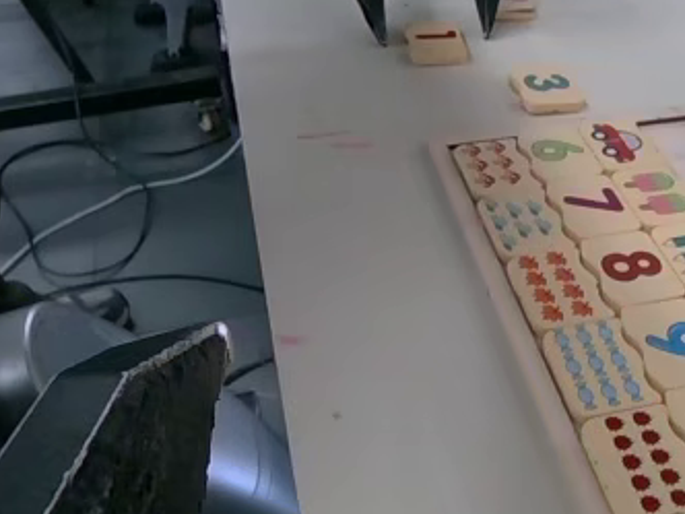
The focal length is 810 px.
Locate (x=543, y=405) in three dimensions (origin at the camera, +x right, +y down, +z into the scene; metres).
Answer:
(0.059, 0.044, 0.229)

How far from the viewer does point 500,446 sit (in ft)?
0.72

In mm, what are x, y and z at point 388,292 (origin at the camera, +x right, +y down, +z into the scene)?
(16, 12, 272)

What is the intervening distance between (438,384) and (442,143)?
0.433 ft

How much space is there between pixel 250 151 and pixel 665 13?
9.53 inches

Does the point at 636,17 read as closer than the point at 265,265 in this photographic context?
No

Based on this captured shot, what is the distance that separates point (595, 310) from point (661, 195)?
7.2 centimetres

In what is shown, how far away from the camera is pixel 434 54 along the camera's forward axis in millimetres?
397

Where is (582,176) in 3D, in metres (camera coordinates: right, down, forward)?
(0.094, -0.031, 0.309)

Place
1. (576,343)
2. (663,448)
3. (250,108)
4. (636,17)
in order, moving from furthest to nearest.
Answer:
(636,17)
(250,108)
(576,343)
(663,448)

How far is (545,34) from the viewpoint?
1.352 ft

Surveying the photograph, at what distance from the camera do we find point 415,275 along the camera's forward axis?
0.28 meters

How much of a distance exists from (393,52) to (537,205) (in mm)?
144

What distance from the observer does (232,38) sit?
431 millimetres

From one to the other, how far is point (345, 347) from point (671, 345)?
102 millimetres

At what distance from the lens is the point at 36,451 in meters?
0.07

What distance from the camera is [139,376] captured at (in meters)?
0.08

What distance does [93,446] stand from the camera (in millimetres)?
68

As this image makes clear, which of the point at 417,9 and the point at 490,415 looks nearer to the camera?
the point at 490,415

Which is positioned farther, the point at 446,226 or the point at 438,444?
the point at 446,226

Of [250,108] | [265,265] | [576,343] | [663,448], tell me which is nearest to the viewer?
[663,448]

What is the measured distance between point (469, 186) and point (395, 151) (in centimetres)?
4.3

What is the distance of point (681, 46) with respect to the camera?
0.39 metres
